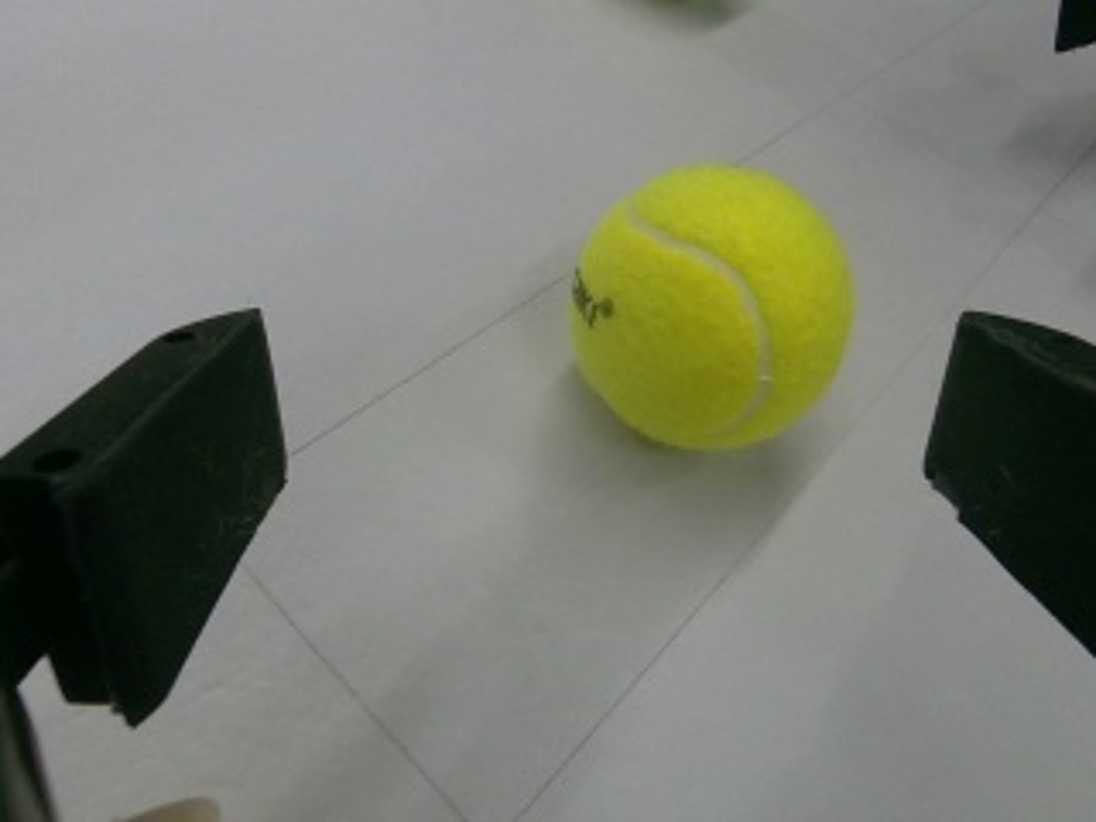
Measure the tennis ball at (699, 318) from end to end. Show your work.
True span ≈ 6.2 cm
Opposite edges: (610, 408), (811, 207)
Span in pixels = √((811 - 610)² + (408 - 207)²) = 284 px
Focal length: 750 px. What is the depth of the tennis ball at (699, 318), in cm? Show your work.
Distance from the camera = focal length × true span / span in pixels = 750 × 6.2 / 284 = 16.4 cm
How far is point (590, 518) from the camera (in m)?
0.178
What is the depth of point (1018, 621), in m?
0.181
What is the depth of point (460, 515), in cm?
17.2
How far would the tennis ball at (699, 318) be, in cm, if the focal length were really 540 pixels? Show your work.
Distance from the camera = focal length × true span / span in pixels = 540 × 6.2 / 284 = 11.8 cm
